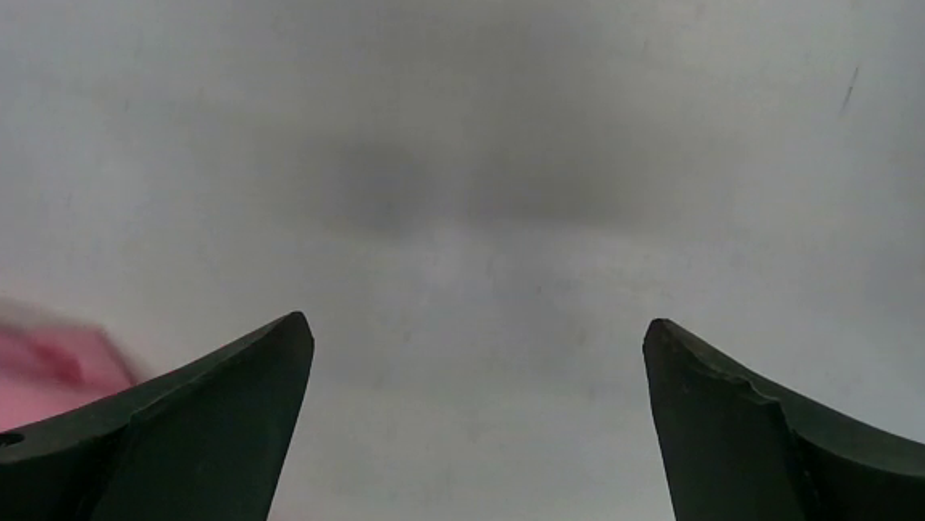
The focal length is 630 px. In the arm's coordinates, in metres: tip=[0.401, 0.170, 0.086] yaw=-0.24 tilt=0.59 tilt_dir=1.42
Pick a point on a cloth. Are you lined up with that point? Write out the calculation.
Cloth: at (50, 370)
Where the gripper would land: (495, 255)
Gap right in the image ≈ -0.159 m
Gap up in the image ≈ -0.045 m
Image right, in the arm's axes = (cos(yaw), sin(yaw)) = (cos(-0.24), sin(-0.24)) = (0.971, -0.238)
Image up, in the arm's axes = (-sin(yaw), cos(yaw)) = (0.238, 0.971)
Move = gap right · image right + gap up · image up = -0.159 · (0.971, -0.238) + (-0.045) · (0.238, 0.971) = (-0.165, -0.006) m
Target = tip + move = (0.401, 0.170) + (-0.165, -0.006) = (0.236, 0.164) m
Length of the move = √((-0.165)² + (-0.006)²) = 0.165 m
Lined up (within 0.02 m)? 0.165 ≥ 0.02, so no
